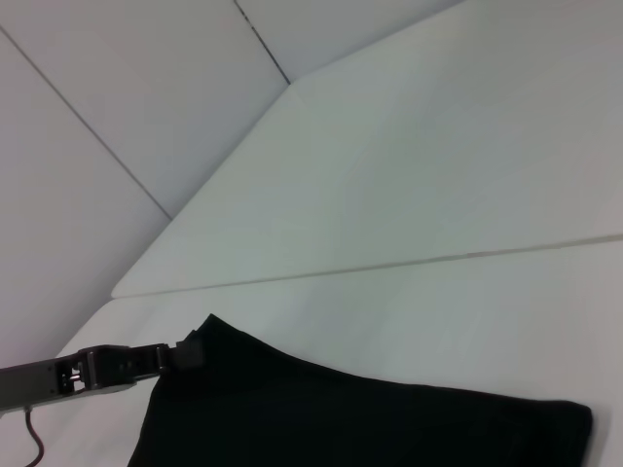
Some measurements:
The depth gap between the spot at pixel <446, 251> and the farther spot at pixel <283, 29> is 618 mm.
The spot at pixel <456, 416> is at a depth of 330 mm.
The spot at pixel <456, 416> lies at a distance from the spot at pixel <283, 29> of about 895 mm.
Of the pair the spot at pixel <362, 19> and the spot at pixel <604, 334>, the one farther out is the spot at pixel <362, 19>.
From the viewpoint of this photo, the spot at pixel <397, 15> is 976 mm away.
